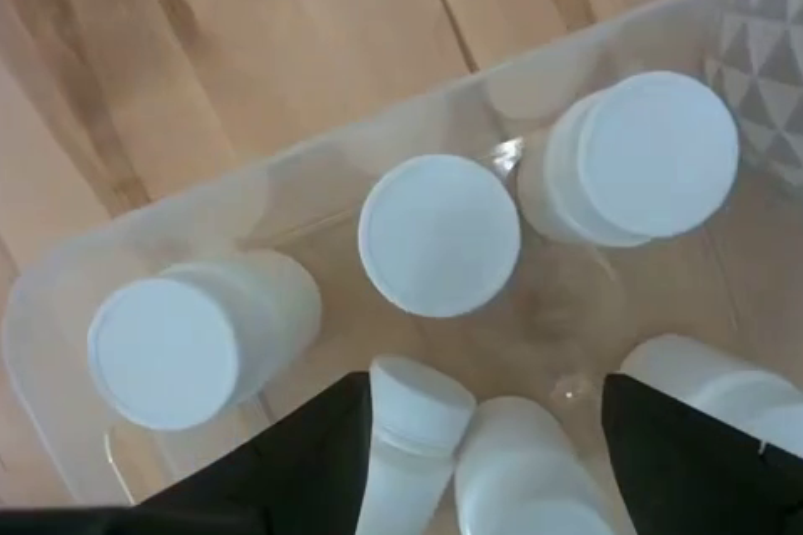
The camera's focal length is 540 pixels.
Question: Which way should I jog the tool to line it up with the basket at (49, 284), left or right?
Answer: left

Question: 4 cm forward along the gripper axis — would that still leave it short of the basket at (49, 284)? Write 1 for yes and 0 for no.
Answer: 1

